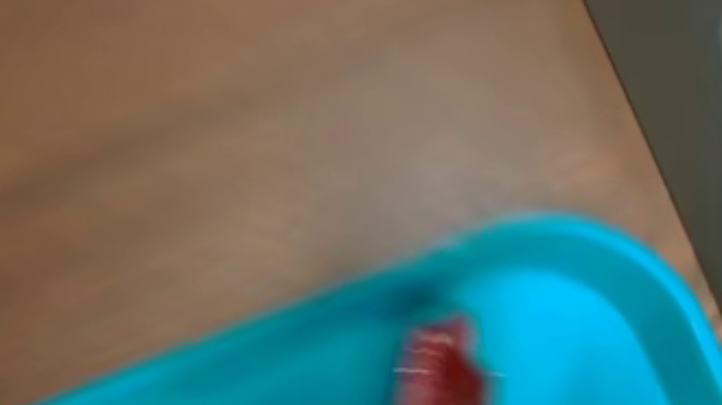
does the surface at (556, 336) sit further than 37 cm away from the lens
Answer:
no
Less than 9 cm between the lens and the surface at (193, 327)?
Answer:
no
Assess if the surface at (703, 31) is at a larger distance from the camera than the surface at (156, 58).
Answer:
no
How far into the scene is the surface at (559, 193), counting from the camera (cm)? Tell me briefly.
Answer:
Estimated at 20.9 cm.
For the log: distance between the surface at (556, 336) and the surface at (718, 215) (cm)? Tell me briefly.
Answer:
Approximately 5.7 cm.
